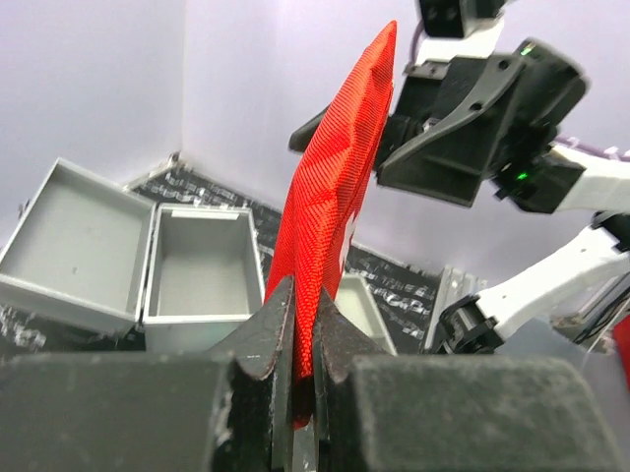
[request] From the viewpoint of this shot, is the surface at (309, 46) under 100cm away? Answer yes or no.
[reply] yes
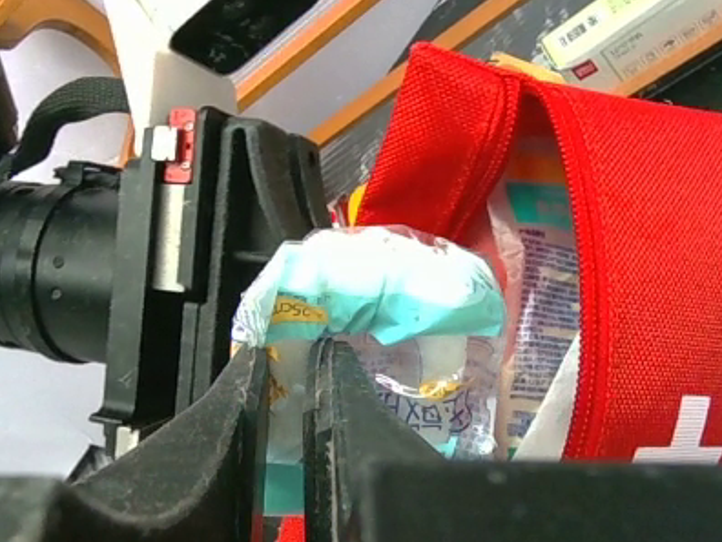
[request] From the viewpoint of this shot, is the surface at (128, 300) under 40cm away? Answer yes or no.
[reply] yes
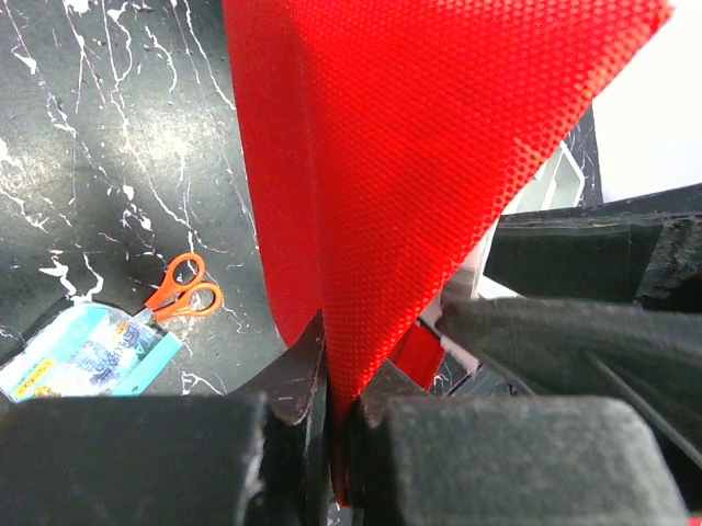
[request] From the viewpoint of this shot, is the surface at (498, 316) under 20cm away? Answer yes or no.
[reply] yes
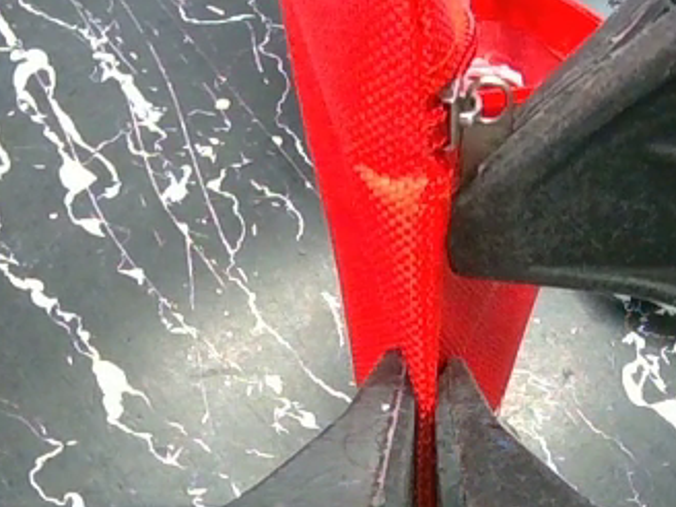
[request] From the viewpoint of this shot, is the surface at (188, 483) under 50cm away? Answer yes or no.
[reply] yes
